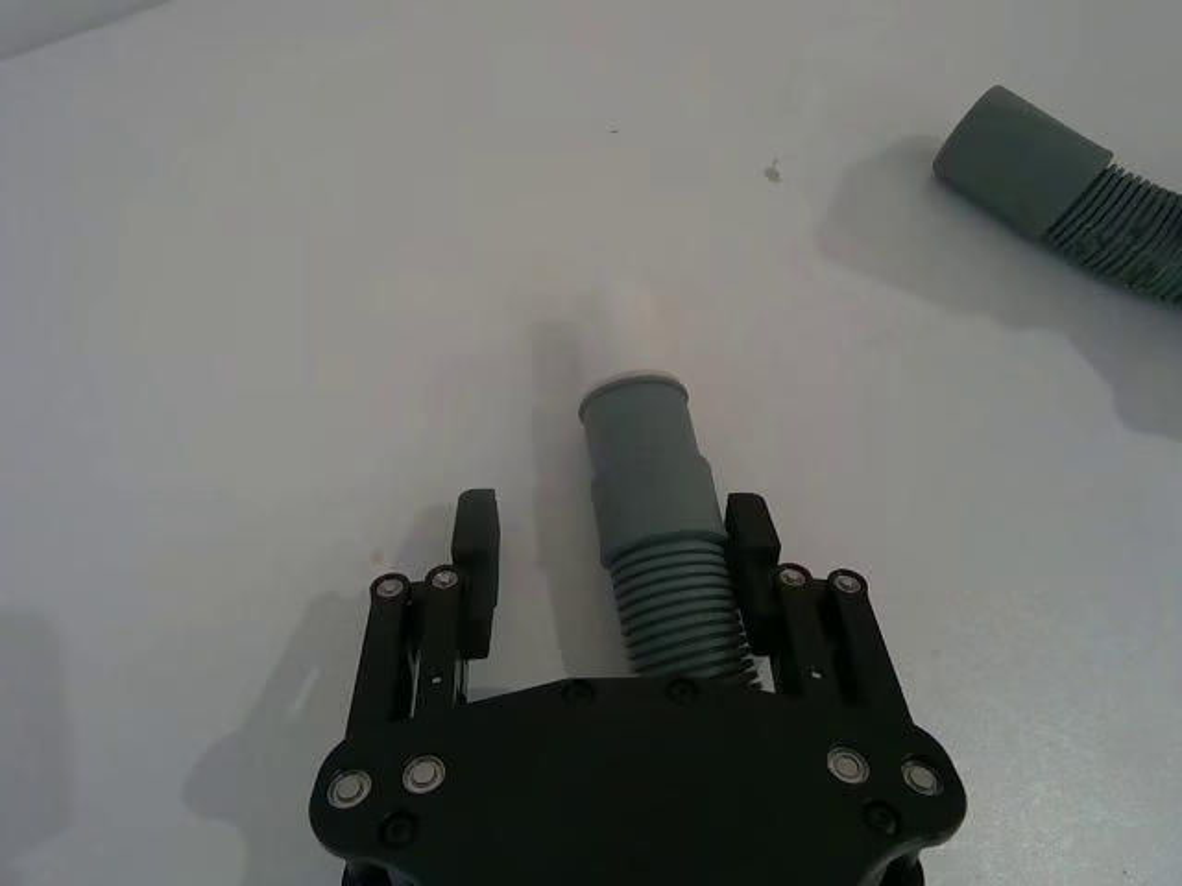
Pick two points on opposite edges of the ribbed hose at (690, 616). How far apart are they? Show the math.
Real size ~ 2.1 cm
Edge pixels: (625, 634), (734, 605)
Size in pixels = sqrt((734 - 625)**2 + (634 - 605)**2) = 113 px
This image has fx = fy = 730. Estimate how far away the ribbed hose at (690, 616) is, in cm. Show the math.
Depth = focal length * real size / size in pixels = 730 * 2.1 / 113 = 13.6 cm
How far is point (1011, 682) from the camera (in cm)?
16.0
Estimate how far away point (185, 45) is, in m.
0.21
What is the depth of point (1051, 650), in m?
0.17
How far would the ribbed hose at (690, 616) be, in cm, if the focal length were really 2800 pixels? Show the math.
Depth = focal length * real size / size in pixels = 2800 * 2.1 / 113 = 52.0 cm
